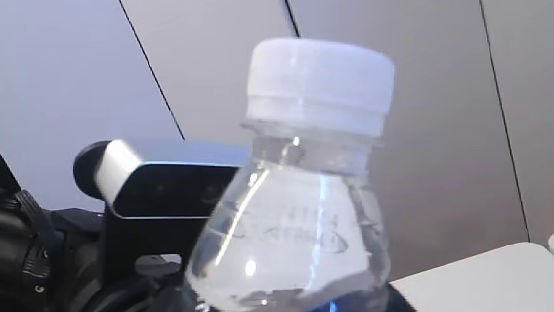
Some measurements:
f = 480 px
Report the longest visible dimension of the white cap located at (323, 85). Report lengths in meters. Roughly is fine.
approx. 0.03 m
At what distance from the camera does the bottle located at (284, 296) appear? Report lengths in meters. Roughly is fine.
approx. 0.09 m
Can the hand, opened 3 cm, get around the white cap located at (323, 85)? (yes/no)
yes
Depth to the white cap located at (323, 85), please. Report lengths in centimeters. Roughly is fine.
approx. 9 cm
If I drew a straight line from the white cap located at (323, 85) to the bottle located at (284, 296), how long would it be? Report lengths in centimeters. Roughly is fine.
approx. 4 cm
